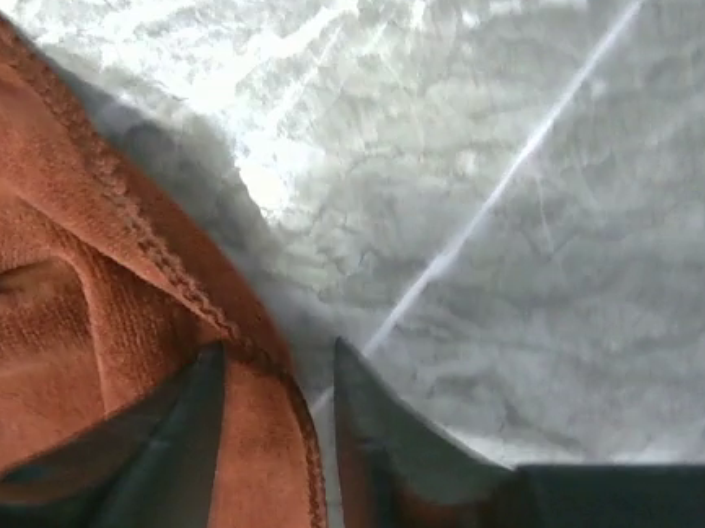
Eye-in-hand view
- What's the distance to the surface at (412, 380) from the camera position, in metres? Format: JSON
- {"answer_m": 0.152}
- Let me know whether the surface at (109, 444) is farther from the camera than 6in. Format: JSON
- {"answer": false}
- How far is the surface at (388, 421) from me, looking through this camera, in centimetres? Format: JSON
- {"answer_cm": 9.7}
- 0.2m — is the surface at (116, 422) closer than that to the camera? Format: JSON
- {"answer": true}
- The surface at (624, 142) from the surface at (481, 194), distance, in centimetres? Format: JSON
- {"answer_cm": 2.8}
